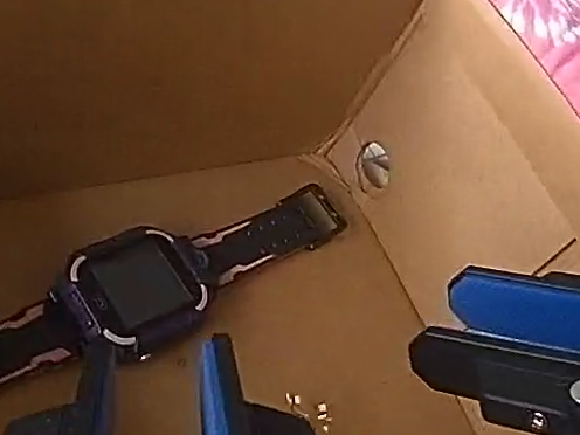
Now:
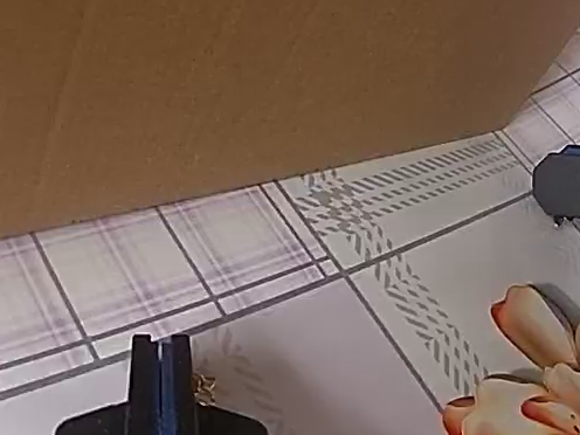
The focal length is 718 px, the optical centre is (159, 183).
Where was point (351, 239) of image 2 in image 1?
out of view
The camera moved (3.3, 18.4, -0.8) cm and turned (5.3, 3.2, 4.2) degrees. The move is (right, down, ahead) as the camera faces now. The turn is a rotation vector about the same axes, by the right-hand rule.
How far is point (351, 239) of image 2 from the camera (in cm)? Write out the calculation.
In image 1: out of view, so can't triangulate
Estimated depth ≈ 17.4 cm
